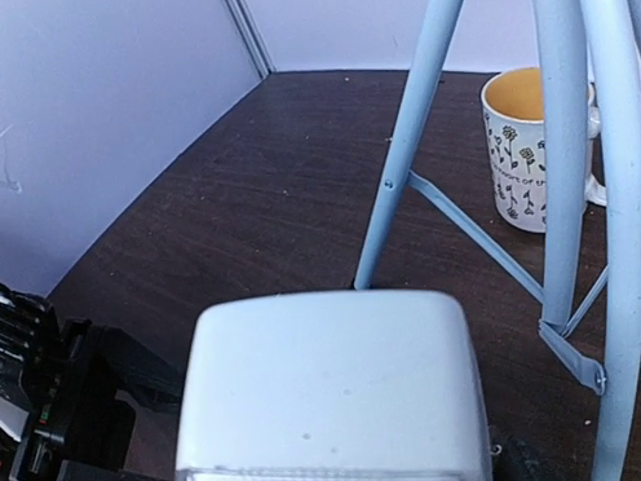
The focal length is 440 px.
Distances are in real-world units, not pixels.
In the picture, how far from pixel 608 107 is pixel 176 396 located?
0.776 ft

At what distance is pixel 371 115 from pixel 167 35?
1.307 feet

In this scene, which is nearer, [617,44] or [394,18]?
[617,44]

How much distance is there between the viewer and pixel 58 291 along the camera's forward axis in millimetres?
557

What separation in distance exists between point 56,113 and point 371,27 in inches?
20.06

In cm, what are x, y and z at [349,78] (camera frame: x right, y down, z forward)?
(4.4, -26.1, 67.4)

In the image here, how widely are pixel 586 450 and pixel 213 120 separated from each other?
0.77 metres

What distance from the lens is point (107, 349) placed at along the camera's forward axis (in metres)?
0.20

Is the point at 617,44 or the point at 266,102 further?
the point at 266,102

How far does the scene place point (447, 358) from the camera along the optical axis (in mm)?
74

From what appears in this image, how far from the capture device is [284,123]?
0.64 metres

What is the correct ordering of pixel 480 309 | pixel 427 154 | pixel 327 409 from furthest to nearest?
pixel 427 154
pixel 480 309
pixel 327 409

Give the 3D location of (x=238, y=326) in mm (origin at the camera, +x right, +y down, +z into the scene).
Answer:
(-16, 17, 83)

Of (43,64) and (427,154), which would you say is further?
(43,64)

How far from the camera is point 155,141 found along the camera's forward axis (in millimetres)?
711

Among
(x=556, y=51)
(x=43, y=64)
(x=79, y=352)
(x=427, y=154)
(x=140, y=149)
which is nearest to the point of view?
(x=556, y=51)

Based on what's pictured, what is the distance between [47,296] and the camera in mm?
565

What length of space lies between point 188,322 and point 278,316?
36.8 centimetres

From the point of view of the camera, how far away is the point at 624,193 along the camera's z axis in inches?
3.83

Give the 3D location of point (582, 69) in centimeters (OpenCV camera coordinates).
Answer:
(9.2, -6.1, 12.7)

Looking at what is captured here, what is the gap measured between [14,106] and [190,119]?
0.32m

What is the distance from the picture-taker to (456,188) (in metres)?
0.42

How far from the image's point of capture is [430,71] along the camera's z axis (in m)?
0.17
